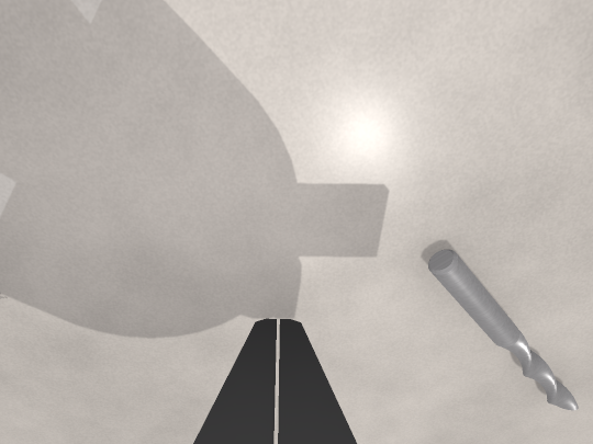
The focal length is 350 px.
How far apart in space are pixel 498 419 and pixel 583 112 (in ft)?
0.377

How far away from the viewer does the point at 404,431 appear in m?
0.139

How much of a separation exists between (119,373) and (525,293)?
0.417ft

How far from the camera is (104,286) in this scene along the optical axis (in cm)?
9.6

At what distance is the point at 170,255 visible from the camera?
92 mm

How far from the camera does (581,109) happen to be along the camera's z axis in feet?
0.252

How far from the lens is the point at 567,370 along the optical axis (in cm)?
12.3

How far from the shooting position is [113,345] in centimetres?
10.8

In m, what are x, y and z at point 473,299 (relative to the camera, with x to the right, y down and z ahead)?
(0.046, 0.020, 0.093)

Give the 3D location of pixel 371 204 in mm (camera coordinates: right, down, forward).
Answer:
(18, -4, 86)

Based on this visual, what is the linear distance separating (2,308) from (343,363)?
103 mm

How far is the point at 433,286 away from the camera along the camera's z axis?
0.101m

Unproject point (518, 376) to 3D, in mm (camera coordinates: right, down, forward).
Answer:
(75, 52, 124)

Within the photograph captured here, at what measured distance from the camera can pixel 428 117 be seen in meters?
0.076

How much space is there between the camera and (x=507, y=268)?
0.099 metres
